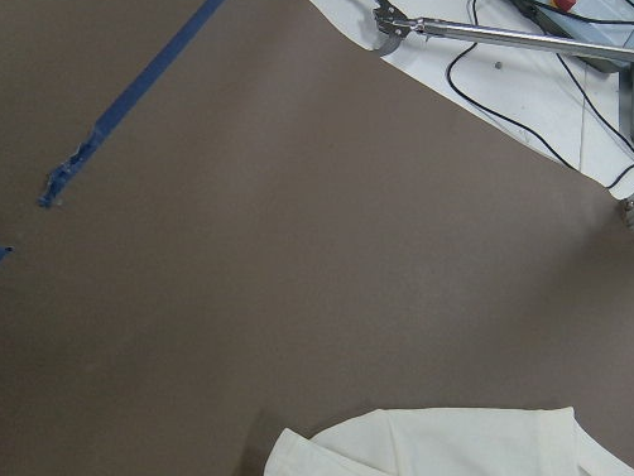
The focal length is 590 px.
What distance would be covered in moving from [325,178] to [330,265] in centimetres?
6.5

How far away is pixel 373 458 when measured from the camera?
0.293 metres

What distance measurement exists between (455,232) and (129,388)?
0.775 feet

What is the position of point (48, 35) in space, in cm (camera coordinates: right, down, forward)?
(-15.9, -12.0, 35.9)

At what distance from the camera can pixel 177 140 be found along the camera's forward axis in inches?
13.93

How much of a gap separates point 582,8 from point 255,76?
65.6 cm

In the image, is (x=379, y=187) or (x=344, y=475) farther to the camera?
(x=379, y=187)

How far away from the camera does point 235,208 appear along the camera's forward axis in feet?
1.129

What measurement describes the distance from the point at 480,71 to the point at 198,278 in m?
0.534

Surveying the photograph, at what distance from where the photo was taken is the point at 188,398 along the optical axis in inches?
10.90

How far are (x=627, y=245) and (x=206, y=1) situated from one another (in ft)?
1.235

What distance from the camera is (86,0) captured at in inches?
15.14

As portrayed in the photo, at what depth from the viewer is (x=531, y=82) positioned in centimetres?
75.2

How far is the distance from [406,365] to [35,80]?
264 mm

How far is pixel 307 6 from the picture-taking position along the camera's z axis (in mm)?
470

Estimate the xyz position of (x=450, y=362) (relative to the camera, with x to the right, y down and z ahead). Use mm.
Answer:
(79, 74, 344)

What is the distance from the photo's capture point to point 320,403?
11.82 inches

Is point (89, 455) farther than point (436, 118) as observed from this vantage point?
No

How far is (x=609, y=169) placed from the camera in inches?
28.14

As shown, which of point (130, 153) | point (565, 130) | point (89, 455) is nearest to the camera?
point (89, 455)

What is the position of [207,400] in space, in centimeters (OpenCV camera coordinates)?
(-5.2, 7.8, 27.9)

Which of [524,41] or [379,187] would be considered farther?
[524,41]

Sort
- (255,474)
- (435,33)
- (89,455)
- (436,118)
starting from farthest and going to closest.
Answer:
(435,33) → (436,118) → (255,474) → (89,455)
